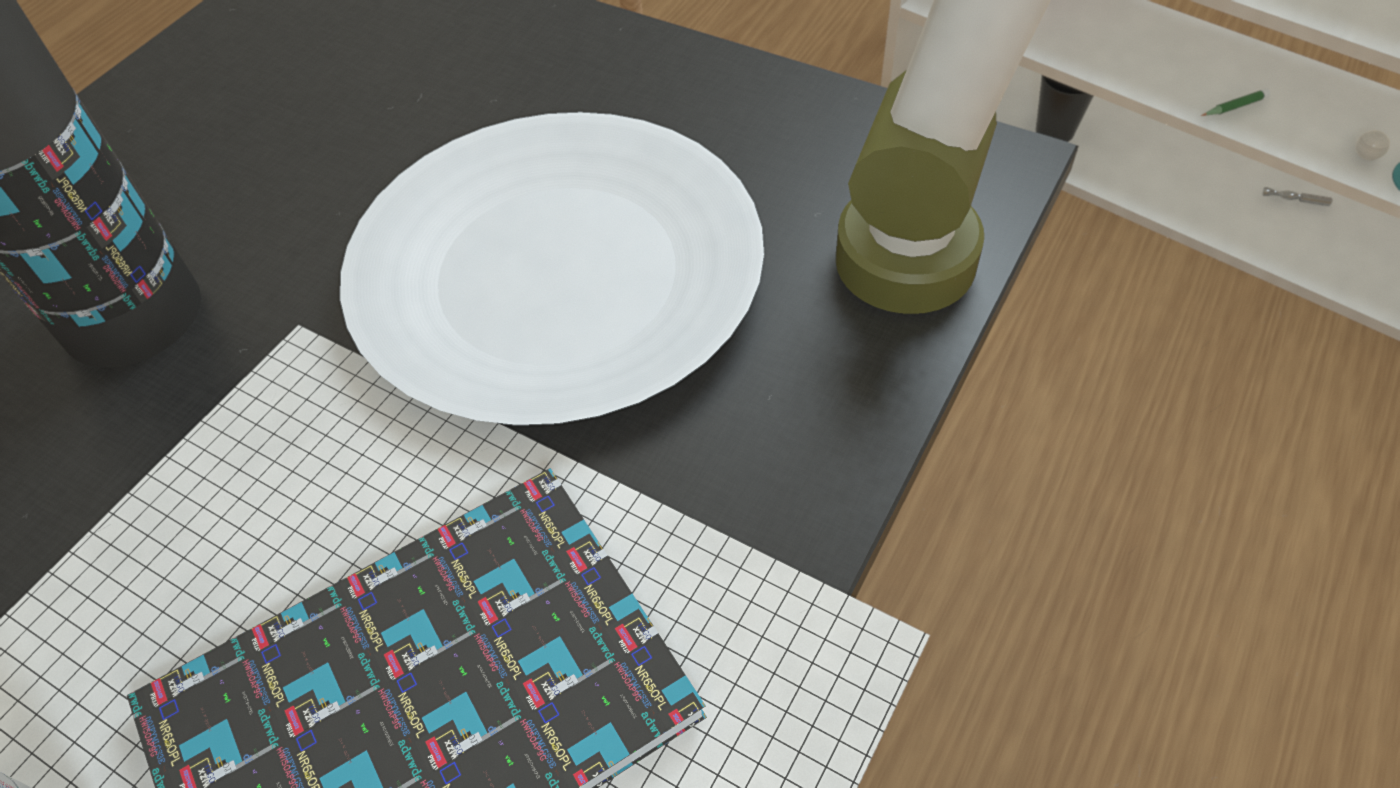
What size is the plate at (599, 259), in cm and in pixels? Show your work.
Physical size ≈ 26.5 cm
Edge pixels: (341, 303), (761, 233)
Size in the image = sqrt((761 - 341)^2 + (303 - 233)^2) = 426 px
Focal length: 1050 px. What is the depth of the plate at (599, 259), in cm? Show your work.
Depth = focal length * physical size / size in the image = 1050 * 26.5 / 426 = 65.3 cm
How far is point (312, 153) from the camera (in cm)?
76.0
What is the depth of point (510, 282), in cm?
67.2
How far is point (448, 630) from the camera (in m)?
0.517
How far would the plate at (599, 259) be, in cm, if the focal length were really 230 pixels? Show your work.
Depth = focal length * physical size / size in the image = 230 * 26.5 / 426 = 14.3 cm
